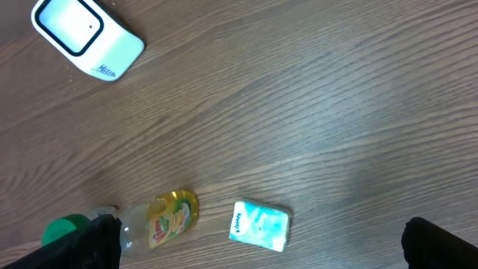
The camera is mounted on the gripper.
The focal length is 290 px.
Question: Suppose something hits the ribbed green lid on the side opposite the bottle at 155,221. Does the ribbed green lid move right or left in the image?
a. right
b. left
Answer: a

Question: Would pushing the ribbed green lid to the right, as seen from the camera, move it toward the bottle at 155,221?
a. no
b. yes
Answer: b

